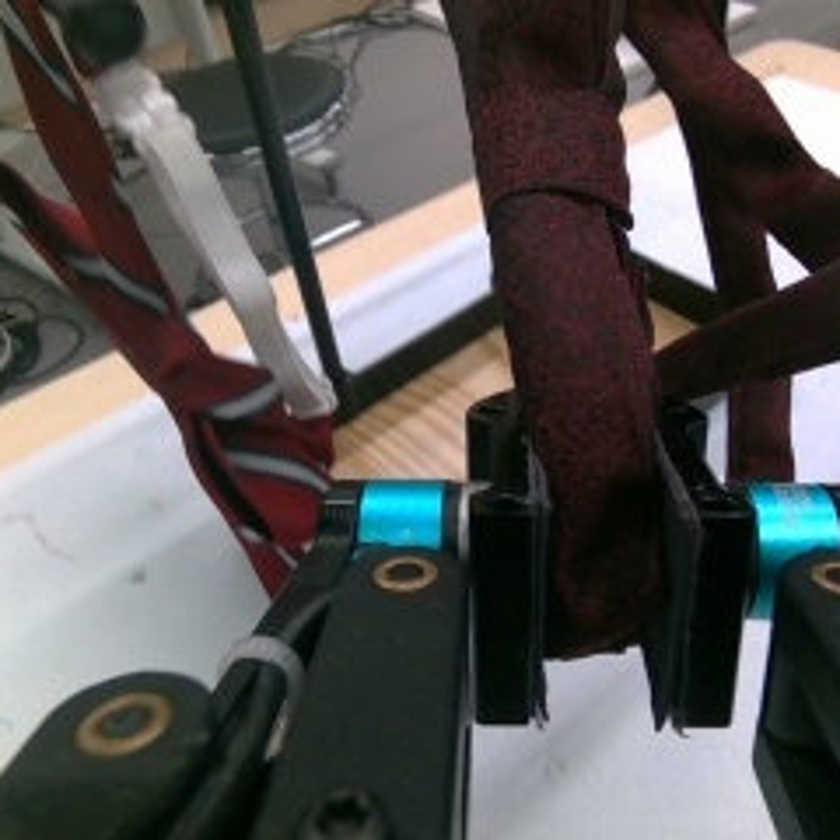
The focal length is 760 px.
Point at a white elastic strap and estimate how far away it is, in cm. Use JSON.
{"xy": [145, 113], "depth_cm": 17.0}
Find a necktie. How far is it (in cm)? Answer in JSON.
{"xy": [257, 449], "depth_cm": 18.3}
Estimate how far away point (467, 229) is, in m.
0.42
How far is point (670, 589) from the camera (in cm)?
8.4
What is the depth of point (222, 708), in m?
0.06
